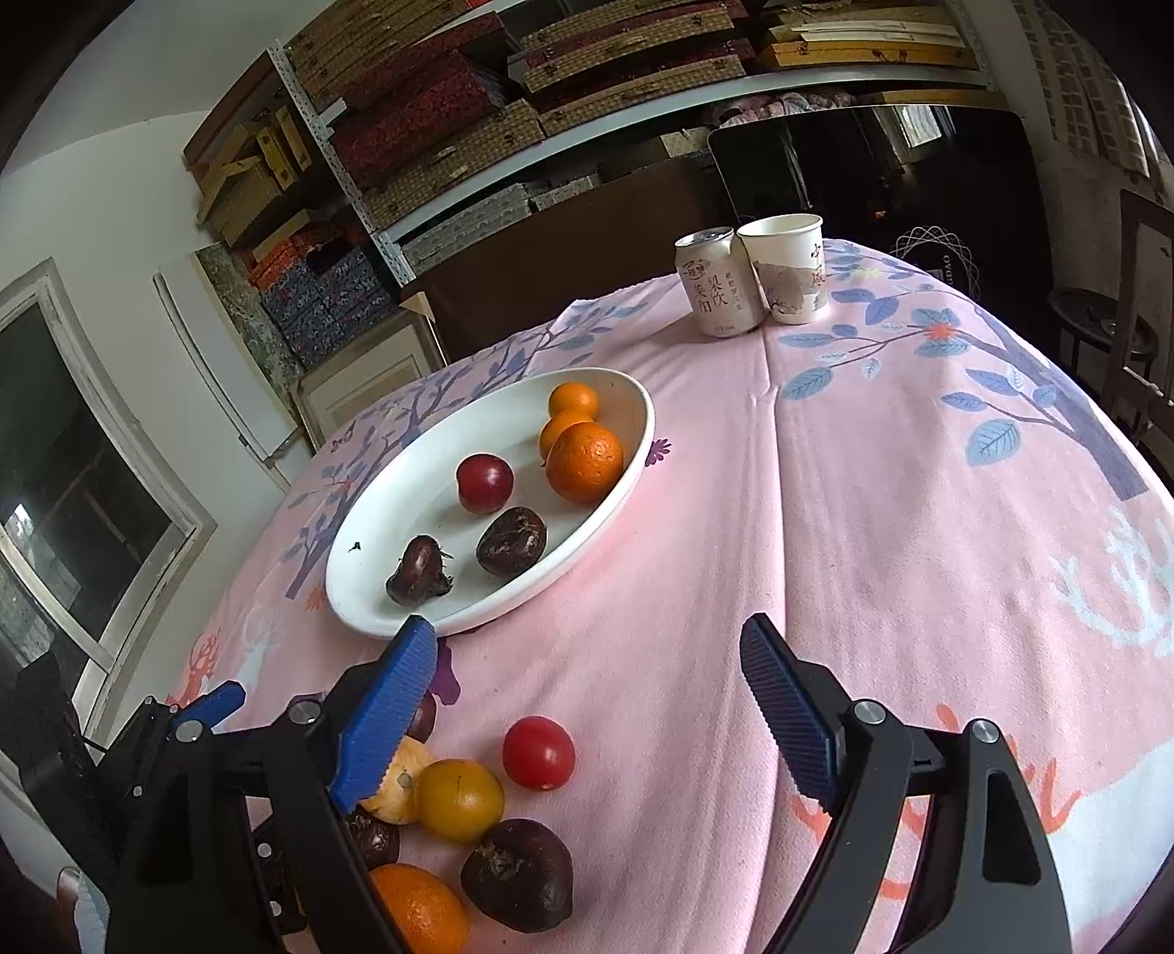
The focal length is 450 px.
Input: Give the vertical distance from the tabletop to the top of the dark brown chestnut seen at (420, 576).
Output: 1.9 inches
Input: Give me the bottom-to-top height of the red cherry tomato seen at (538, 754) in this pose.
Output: 1.0 inches
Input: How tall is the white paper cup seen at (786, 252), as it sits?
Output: 3.1 inches
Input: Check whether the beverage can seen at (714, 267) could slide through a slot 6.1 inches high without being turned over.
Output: yes
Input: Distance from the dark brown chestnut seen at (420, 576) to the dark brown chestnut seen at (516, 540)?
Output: 2.5 inches
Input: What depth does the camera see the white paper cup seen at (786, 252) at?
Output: 11.3 inches
